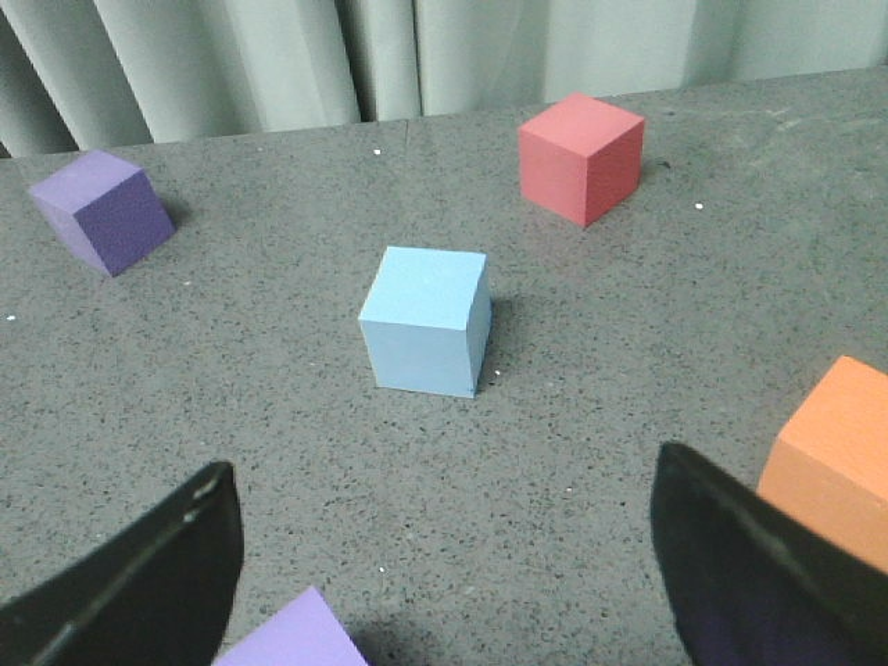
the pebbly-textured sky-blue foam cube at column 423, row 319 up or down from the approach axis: down
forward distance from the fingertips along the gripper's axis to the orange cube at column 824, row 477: 144 millimeters
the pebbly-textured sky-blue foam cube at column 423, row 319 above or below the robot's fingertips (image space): above
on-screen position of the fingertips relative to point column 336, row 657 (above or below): above
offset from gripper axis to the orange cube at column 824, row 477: 153 millimeters to the right; 89 millimeters down
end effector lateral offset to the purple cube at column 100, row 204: 241 millimeters to the left
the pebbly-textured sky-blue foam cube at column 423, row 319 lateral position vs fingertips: 13 millimeters to the left
